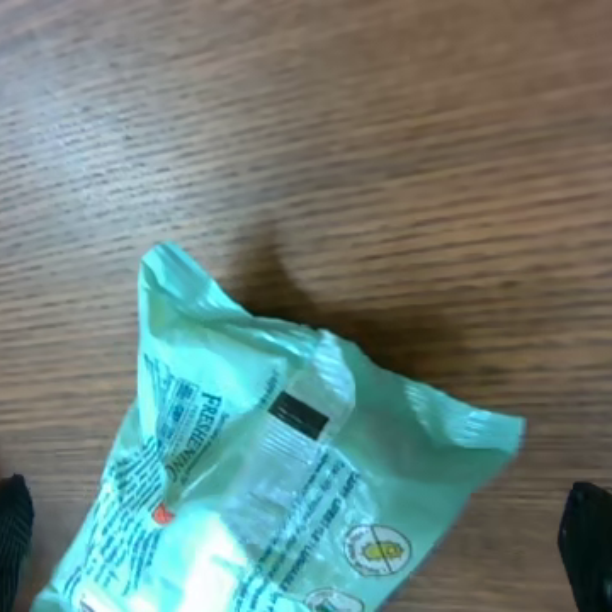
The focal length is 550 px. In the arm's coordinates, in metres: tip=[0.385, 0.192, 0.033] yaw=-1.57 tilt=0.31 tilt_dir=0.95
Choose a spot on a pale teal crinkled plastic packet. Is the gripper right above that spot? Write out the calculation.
Pale teal crinkled plastic packet: at (266, 476)
Going straight down, the gripper lands at: (298, 498)
Error right in the picture: about -0.006 m
Error up in the picture: about 0.003 m
Picture right, in the arm's axes = (cos(yaw), sin(yaw)) = (cos(-1.57), sin(-1.57)) = (0.001, -1.000)
Picture up, in the arm's axes = (-sin(yaw), cos(yaw)) = (1.000, 0.001)
Move = error right * picture right + error up * picture up = -0.006 * (0.001, -1.000) + 0.003 * (1.000, 0.001) = (0.003, 0.006) m
New position = tip + move = (0.385, 0.192) + (0.003, 0.006) = (0.388, 0.198) m
Length of the move = sqrt(0.003^2 + 0.006^2) = 0.007 m
Lined up (within 0.02 m)? 0.007 < 0.02, so yes
